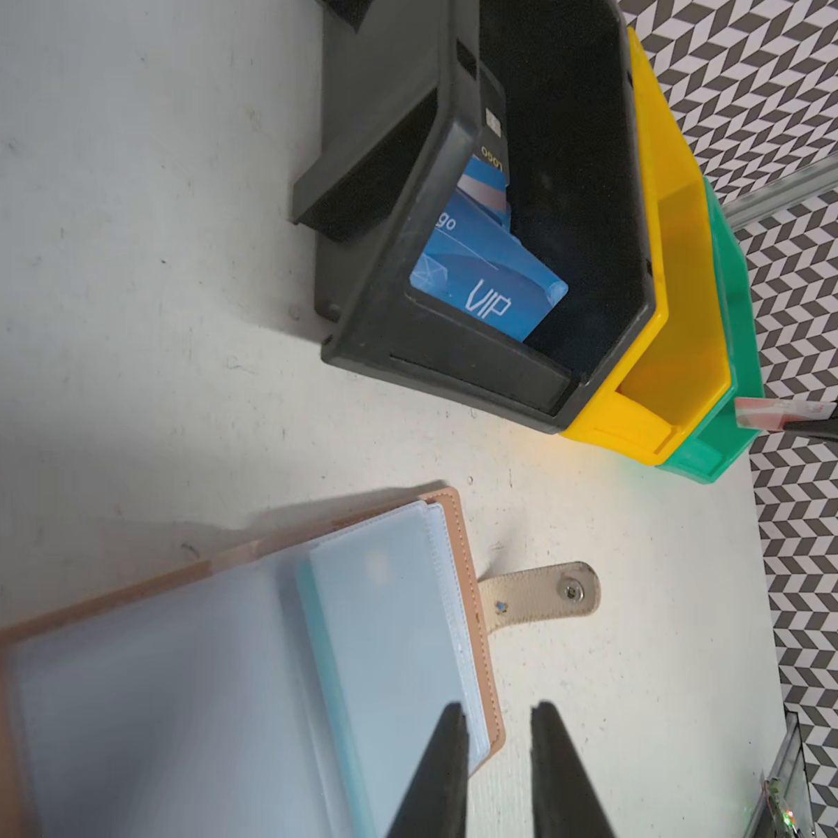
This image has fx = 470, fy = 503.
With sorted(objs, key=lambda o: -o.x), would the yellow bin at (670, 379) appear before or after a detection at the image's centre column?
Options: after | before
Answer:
before
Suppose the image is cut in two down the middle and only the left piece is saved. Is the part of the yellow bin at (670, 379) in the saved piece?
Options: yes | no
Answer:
no
